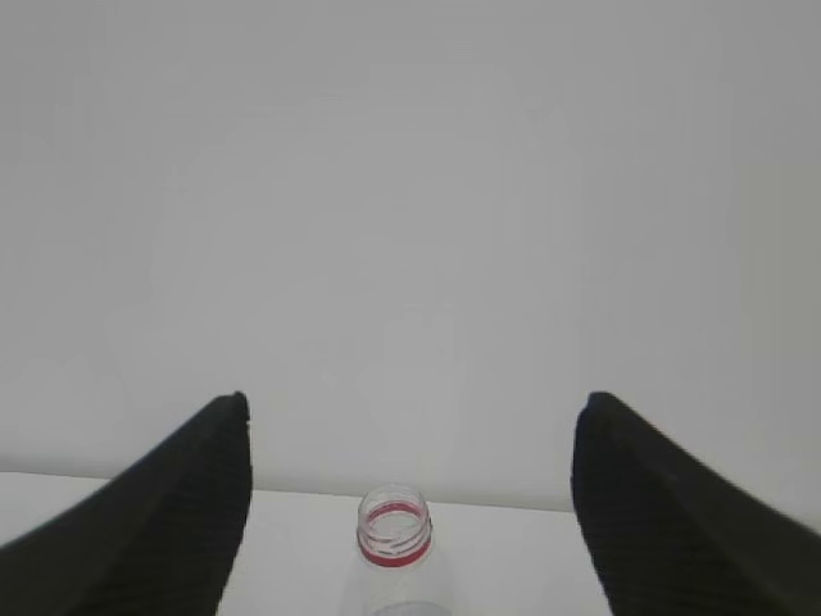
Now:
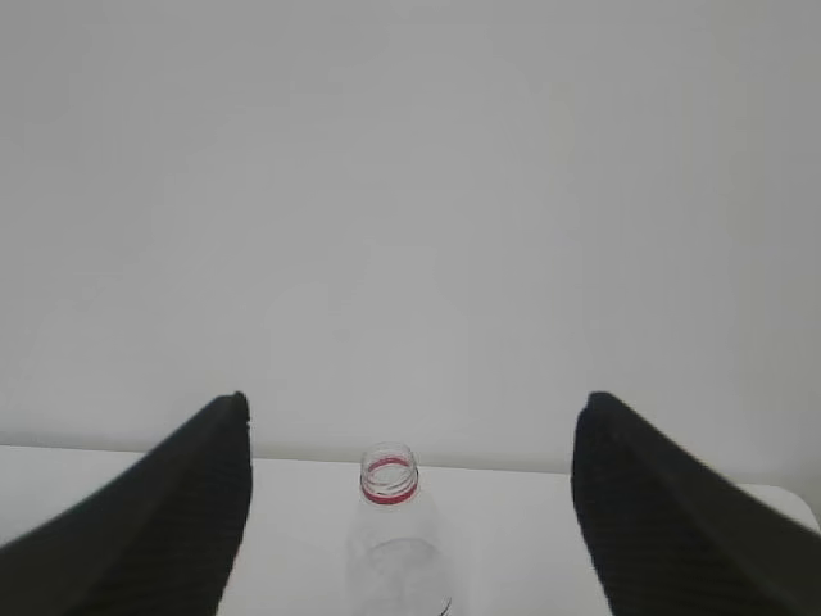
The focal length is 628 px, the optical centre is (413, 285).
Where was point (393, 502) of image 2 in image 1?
[398, 564]
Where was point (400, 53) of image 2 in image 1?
[413, 23]
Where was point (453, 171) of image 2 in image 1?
[472, 163]
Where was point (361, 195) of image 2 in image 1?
[365, 191]
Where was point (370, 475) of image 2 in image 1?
[369, 527]
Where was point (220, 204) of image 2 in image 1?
[205, 201]
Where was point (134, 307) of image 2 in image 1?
[110, 318]
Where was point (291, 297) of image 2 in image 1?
[286, 307]
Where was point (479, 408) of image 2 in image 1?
[497, 437]
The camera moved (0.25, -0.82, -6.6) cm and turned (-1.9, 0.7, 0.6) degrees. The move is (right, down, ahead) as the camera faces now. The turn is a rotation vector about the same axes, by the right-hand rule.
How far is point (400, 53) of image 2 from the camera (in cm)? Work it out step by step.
Same point in image 1: (413, 23)
Lens distortion: small
With the camera's turn undone = (413, 23) rotated by (1.9, -0.7, -0.6) degrees = (402, -2)
Disparity in y = -2 - 53 = -55 px
Pixels from centre = -2 - 285 = -287 px
Depth = (focal length * move down - pixels from centre * move ahead) / disparity = (628 * (-0.82) - (-287) * (-6.6)) / (-55) = (-514.96 - 1894.2) / (-55) = -2409.16 / (-55) = 43.8 cm
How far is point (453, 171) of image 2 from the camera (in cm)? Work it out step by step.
Same point in image 1: (472, 163)
Lens distortion: small
With the camera's turn undone = (472, 163) rotated by (1.9, -0.7, -0.6) degrees = (463, 141)
Disparity in y = 141 - 171 = -30 px
Pixels from centre = 141 - 285 = -144 px
Depth = (focal length * move down - pixels from centre * move ahead) / disparity = (628 * (-0.82) - (-144) * (-6.6)) / (-30) = (-514.96 - 950.4) / (-30) = -1465.36 / (-30) = 48.8 cm
